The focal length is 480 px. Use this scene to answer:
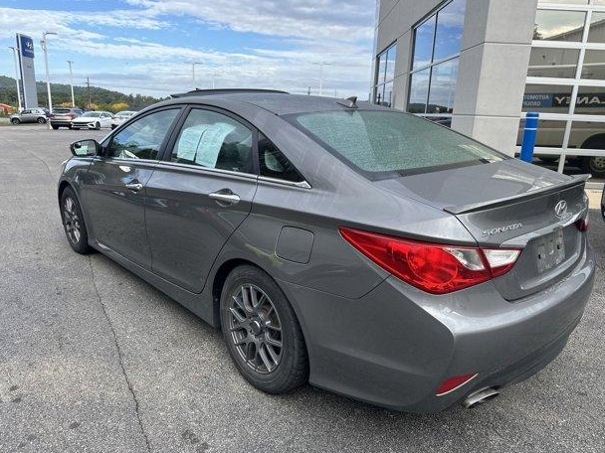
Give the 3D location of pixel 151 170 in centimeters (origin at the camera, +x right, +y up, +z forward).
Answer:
(-106, 39, 336)

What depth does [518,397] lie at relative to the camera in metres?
2.60

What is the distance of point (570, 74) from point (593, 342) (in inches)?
281

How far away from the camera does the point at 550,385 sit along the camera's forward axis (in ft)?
8.89

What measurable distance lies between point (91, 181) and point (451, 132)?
3.02 meters

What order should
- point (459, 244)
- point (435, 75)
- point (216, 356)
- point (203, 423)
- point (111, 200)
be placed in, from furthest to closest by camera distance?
point (435, 75) → point (111, 200) → point (216, 356) → point (203, 423) → point (459, 244)

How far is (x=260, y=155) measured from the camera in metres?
2.60

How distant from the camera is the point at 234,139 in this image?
2820 millimetres

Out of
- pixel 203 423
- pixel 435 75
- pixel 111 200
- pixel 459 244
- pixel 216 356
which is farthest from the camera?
pixel 435 75

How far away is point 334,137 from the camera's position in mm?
2527

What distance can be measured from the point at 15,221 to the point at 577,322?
6.52 meters

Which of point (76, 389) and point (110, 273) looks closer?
point (76, 389)

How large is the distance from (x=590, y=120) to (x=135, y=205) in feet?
28.3

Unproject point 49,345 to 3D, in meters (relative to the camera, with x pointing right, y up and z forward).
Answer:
(-1.64, -0.77, 3.11)

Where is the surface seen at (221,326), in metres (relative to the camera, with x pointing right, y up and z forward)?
(-0.49, -0.61, 2.91)

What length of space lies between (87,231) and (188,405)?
263 cm

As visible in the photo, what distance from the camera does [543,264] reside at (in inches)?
85.5

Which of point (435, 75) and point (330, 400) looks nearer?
point (330, 400)

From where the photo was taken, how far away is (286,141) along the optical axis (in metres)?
2.48

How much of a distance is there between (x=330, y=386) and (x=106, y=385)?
1.31 metres

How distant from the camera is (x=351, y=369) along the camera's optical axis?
211cm

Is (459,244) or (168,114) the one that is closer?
(459,244)

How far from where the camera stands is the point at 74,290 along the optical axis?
13.1 feet
